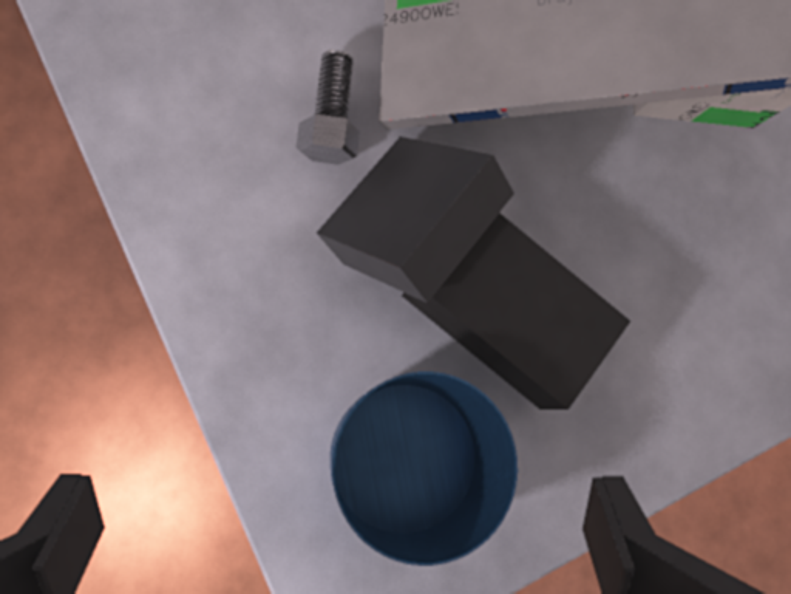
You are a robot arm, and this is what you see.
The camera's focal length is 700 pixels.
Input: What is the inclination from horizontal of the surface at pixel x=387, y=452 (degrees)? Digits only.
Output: 0
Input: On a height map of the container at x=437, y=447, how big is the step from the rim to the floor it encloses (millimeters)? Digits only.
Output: 65
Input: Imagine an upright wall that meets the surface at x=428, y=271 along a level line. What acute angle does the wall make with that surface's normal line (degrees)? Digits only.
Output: 41
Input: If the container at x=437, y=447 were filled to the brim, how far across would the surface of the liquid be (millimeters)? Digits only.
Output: 88
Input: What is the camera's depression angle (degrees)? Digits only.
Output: 77
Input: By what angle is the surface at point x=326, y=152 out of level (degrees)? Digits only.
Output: 89
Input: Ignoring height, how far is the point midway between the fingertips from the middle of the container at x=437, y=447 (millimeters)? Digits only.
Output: 54
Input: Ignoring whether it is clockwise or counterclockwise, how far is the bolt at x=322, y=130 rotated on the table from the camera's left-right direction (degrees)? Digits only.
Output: 85
